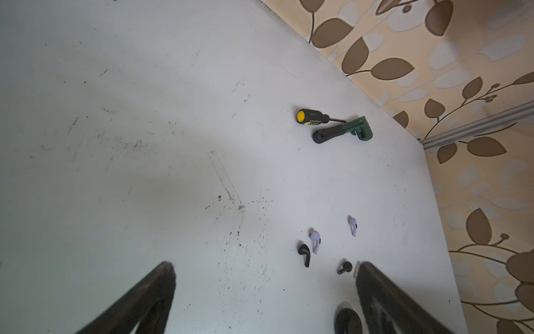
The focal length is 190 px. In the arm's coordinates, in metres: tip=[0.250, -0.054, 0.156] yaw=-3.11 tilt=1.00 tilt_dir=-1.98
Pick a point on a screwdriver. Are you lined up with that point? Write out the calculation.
Screwdriver: at (308, 116)
Where the gripper would land if lowered vertically: (190, 262)
Gap right in the image ≈ 0.174 m
Gap up in the image ≈ 0.231 m
Image right, in the arm's axes = (cos(yaw), sin(yaw)) = (cos(-3.11), sin(-3.11)) = (-1.000, -0.032)
Image up, in the arm's axes = (-sin(yaw), cos(yaw)) = (0.032, -1.000)
Move = gap right × image right + gap up × image up = 0.174 × (-1.000, -0.032) + 0.231 × (0.032, -1.000) = (-0.167, -0.237) m
Goal = tip + move = (0.250, -0.054) + (-0.167, -0.237) = (0.083, -0.291) m
Distance to move = √((-0.167)² + (-0.237)²) = 0.290 m
Lined up (within 0.02 m)? 0.290 ≥ 0.02, so no
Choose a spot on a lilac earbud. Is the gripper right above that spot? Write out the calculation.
Lilac earbud: at (314, 235)
Where the gripper would land if lowered vertically: (190, 262)
Gap right in the image ≈ 0.184 m
Gap up in the image ≈ 0.030 m
Image right, in the arm's axes = (cos(yaw), sin(yaw)) = (cos(-3.11), sin(-3.11)) = (-1.000, -0.032)
Image up, in the arm's axes = (-sin(yaw), cos(yaw)) = (0.032, -1.000)
Move = gap right × image right + gap up × image up = 0.184 × (-1.000, -0.032) + 0.030 × (0.032, -1.000) = (-0.183, -0.036) m
Goal = tip + move = (0.250, -0.054) + (-0.183, -0.036) = (0.067, -0.090) m
Distance to move = √((-0.183)² + (-0.036)²) = 0.187 m
Lined up (within 0.02 m)? 0.187 ≥ 0.02, so no
